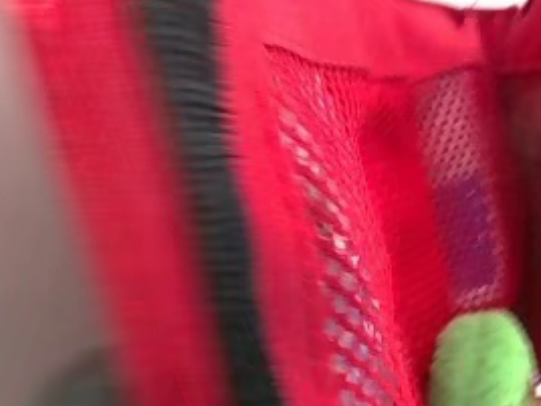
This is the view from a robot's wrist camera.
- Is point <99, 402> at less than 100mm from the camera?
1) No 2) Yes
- 2) Yes
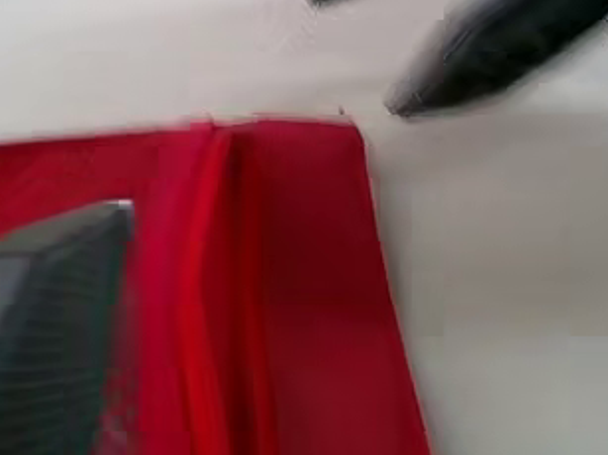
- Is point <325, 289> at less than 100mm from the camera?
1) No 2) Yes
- 1) No
